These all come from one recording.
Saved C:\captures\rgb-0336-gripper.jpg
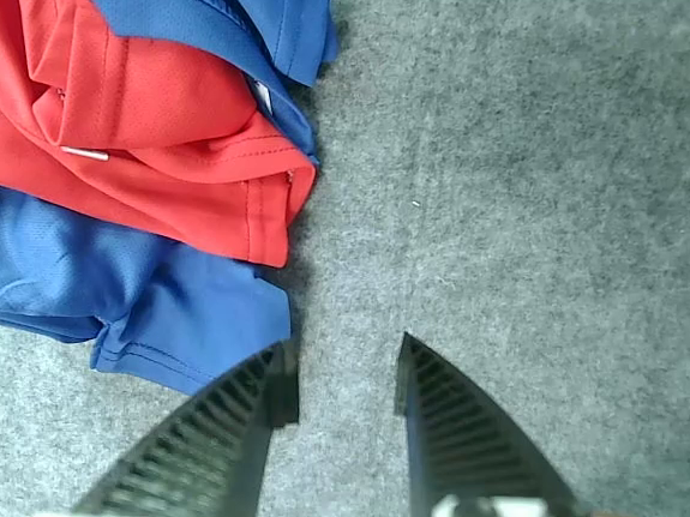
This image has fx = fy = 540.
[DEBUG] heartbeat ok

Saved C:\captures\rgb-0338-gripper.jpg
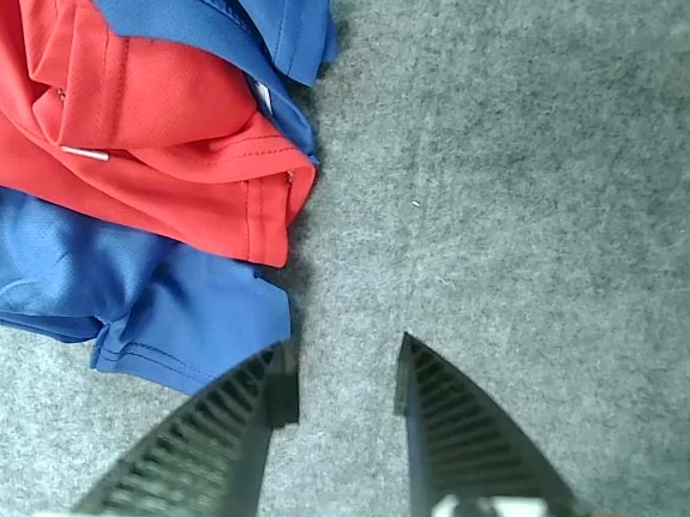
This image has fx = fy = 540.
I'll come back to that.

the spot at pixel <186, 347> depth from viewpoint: 264 mm
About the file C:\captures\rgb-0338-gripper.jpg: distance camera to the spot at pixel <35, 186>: 204 mm
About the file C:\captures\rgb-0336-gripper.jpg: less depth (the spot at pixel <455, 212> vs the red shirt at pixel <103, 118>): The red shirt at pixel <103, 118>
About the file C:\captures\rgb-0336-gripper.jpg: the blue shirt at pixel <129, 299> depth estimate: 231 mm
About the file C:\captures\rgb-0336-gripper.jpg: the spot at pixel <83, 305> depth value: 214 mm
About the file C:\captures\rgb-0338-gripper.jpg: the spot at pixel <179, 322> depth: 262 mm
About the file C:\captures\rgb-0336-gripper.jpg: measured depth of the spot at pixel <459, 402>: 106 mm
